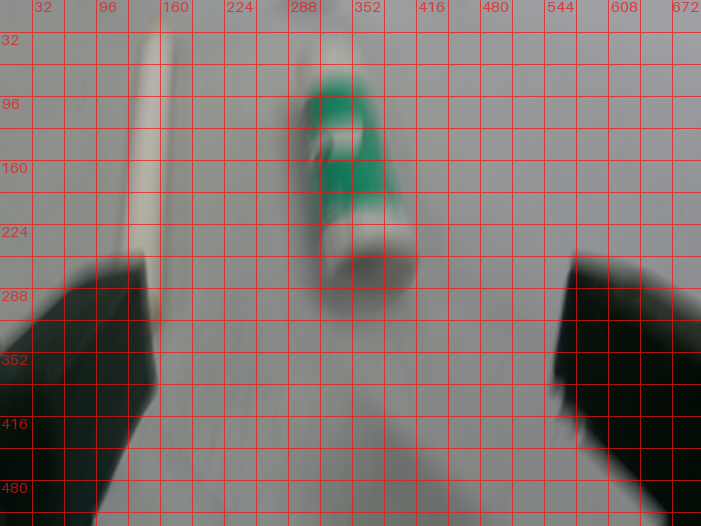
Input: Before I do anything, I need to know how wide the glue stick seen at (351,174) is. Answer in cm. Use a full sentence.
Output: A gripper closing on the glue stick seen at (351,174) needs an opening of about 2.4 centimetres.
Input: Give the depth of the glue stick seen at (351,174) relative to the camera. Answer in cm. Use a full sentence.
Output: The photo places the glue stick seen at (351,174) at a depth of 16.4 centimetres.
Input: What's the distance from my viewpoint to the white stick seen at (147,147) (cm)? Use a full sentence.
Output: The estimated depth of the white stick seen at (147,147) from the camera is 19.3 centimetres.
